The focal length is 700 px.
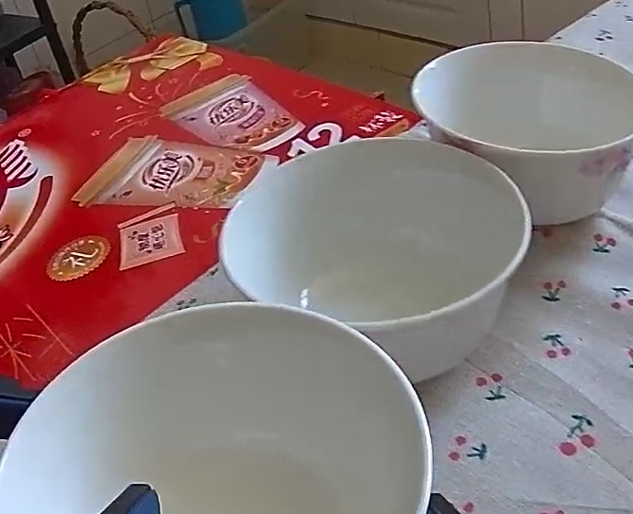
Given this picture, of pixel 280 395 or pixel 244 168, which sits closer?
pixel 280 395

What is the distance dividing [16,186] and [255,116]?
182mm

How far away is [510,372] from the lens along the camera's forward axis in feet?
0.831

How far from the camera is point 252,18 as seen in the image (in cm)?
165.9

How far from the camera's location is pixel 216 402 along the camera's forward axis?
17.7cm

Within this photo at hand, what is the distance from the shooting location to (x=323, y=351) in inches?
6.59

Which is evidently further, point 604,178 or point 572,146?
point 572,146

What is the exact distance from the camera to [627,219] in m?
0.308

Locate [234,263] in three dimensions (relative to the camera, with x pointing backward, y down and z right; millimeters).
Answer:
(-248, 2, -29)

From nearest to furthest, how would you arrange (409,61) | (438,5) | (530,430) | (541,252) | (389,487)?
1. (389,487)
2. (530,430)
3. (541,252)
4. (438,5)
5. (409,61)

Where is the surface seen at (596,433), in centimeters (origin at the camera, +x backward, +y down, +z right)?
(-22.7, 5.9, 9.9)

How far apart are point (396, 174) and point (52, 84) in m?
1.175

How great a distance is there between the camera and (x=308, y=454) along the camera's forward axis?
0.170m

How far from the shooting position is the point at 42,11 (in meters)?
1.182

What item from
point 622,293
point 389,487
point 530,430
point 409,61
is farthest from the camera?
point 409,61

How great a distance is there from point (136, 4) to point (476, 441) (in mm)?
1675

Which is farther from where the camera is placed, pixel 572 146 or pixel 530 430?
pixel 572 146

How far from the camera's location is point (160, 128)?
1.653ft

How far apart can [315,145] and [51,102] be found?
26.8 centimetres

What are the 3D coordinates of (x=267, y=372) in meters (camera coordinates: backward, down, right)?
(-0.174, 0.029, -0.012)

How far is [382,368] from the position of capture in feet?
0.512

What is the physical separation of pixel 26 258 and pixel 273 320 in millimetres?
294

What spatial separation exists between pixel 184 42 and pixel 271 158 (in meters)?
0.241
